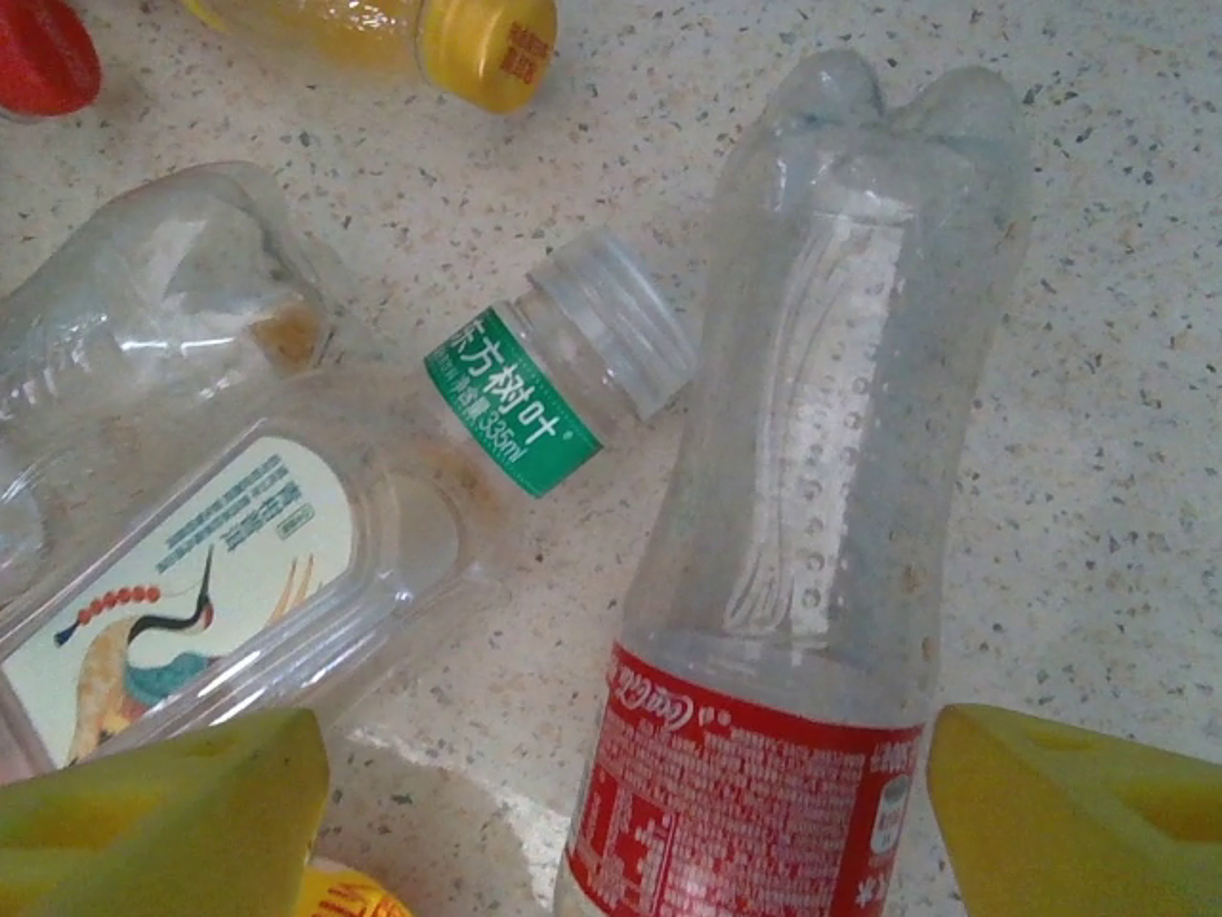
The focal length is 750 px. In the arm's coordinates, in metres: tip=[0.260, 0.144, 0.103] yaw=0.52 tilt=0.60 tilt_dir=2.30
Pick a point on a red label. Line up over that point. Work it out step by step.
Red label: at (747, 803)
Going straight down, the gripper lands at: (654, 691)
Error right in the image ≈ 0.016 m
Error up in the image ≈ -0.017 m
Image right, in the arm's axes = (cos(yaw), sin(yaw)) = (cos(0.52), sin(0.52)) = (0.868, 0.497)
Image up, in the arm's axes = (-sin(yaw), cos(yaw)) = (-0.497, 0.868)
Move = error right · image right + error up · image up = 0.016 · (0.868, 0.497) + (-0.017) · (-0.497, 0.868) = (0.022, -0.007) m
Target = tip + move = (0.260, 0.144) + (0.022, -0.007) = (0.282, 0.137) m
Length of the move = √(0.022² + (-0.007)²) = 0.023 m
Lined up before the move (within 0.02 m)? 0.023 ≥ 0.02, so no
